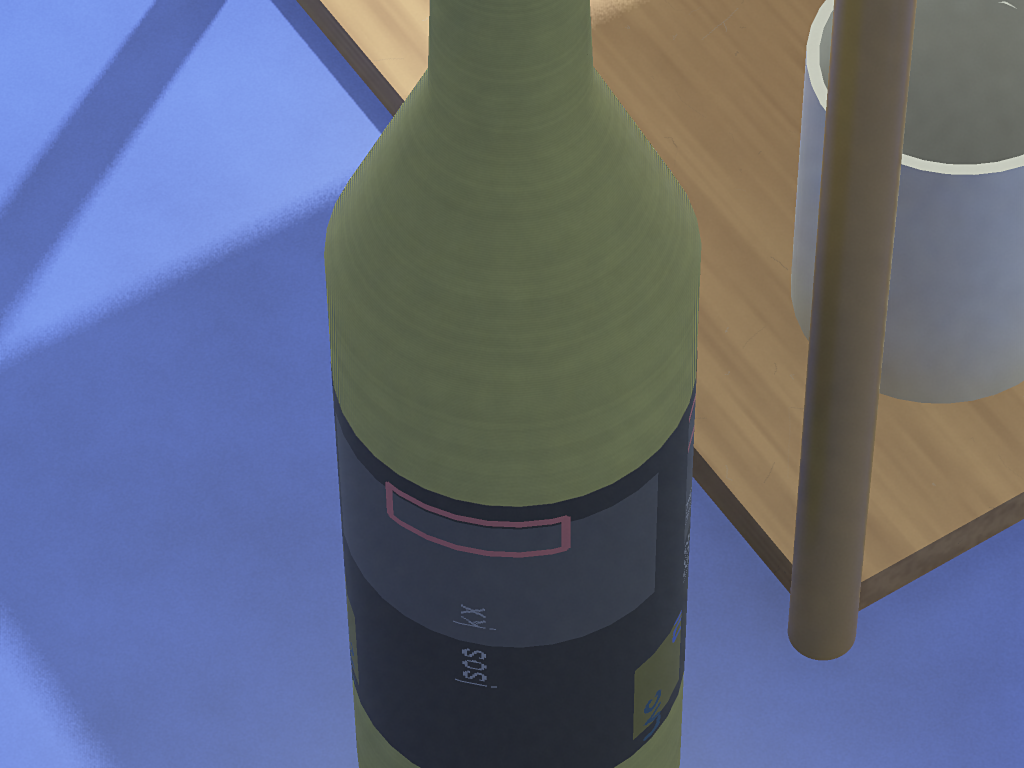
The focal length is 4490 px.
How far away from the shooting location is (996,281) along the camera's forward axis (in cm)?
105.9

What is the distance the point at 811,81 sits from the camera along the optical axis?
1042 mm

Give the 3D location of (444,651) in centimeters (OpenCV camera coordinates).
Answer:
(-1.4, 5.7, 95.7)

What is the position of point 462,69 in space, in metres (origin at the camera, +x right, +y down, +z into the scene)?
(-0.009, -0.059, 0.840)

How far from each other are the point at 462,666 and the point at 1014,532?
7.31 inches

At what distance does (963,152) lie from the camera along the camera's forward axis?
1.121 meters

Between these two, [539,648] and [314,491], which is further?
[314,491]

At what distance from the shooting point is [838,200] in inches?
36.60

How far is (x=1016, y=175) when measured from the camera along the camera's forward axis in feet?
3.374

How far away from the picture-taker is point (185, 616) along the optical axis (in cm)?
107.4

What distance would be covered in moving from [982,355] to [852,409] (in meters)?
0.104

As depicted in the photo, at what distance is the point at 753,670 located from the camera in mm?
1063

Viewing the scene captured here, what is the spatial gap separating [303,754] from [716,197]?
18.7 centimetres

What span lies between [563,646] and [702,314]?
0.180 meters

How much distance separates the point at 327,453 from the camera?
43.41 inches

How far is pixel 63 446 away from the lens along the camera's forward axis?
43.48 inches

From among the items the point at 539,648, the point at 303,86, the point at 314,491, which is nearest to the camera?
the point at 539,648

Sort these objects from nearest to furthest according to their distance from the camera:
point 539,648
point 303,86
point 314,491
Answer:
point 539,648 → point 314,491 → point 303,86

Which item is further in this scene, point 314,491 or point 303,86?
point 303,86

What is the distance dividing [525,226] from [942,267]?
0.215 meters

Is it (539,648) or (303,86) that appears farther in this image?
(303,86)

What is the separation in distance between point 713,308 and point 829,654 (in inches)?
3.94

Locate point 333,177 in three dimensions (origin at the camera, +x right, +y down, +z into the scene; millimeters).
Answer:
(-46, -53, 1155)
